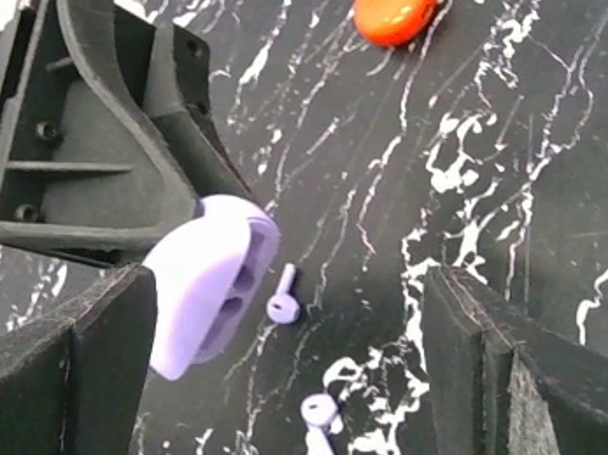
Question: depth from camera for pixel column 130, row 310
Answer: 5.1 in

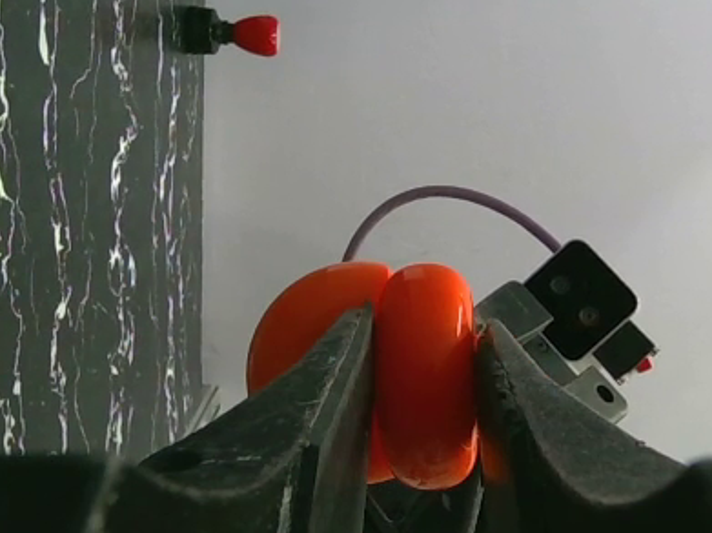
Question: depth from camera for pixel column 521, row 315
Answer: 10.4 in

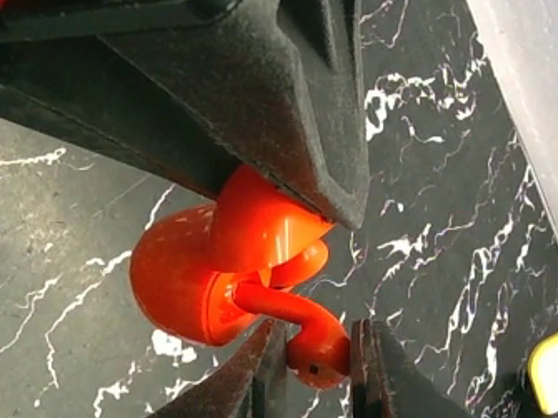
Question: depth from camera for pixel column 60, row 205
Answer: 10.6 in

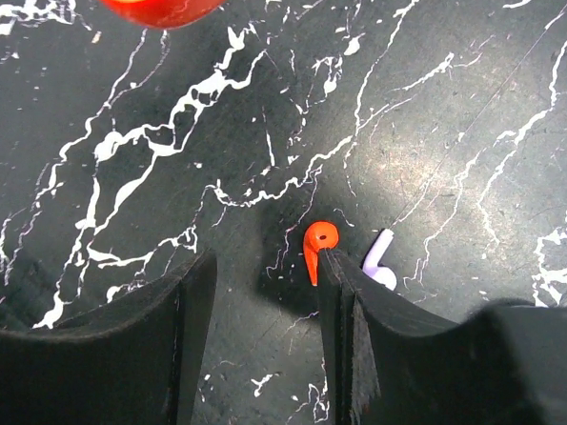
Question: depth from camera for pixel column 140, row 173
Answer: 8.5 in

